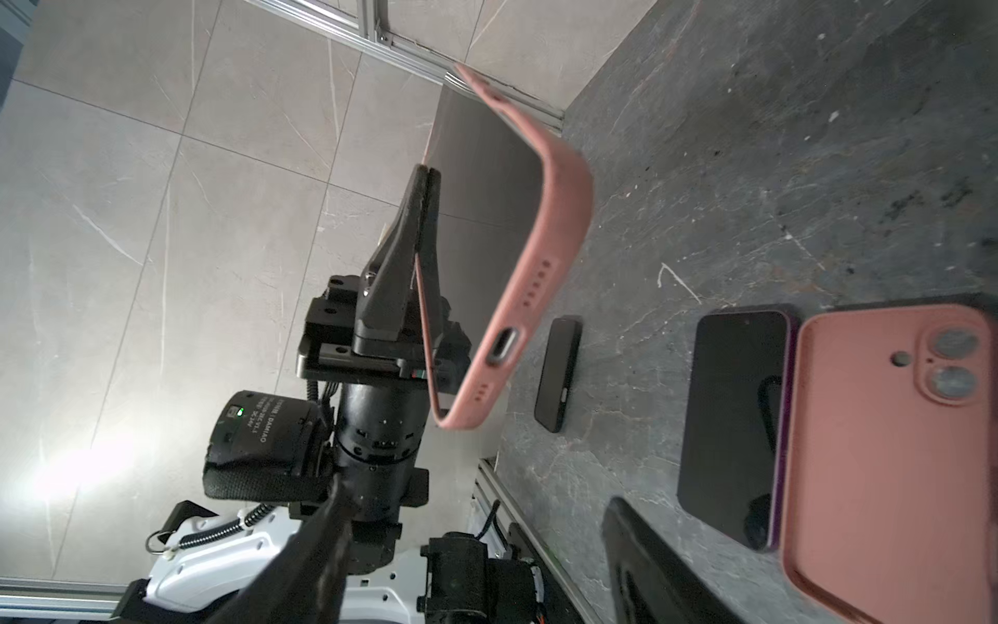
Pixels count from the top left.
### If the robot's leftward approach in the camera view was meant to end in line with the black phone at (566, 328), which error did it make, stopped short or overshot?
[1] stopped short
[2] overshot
2

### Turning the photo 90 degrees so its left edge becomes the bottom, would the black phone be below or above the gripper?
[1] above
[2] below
1

